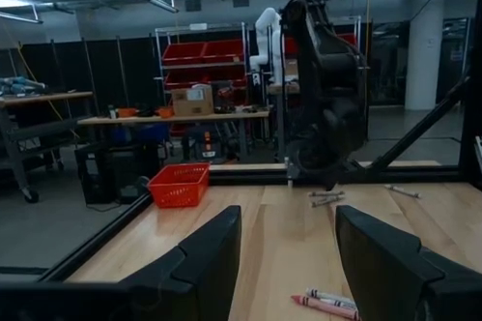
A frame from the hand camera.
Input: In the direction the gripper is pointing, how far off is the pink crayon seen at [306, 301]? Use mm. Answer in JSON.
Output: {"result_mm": 200}
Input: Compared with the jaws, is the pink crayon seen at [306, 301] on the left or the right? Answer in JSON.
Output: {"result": "right"}
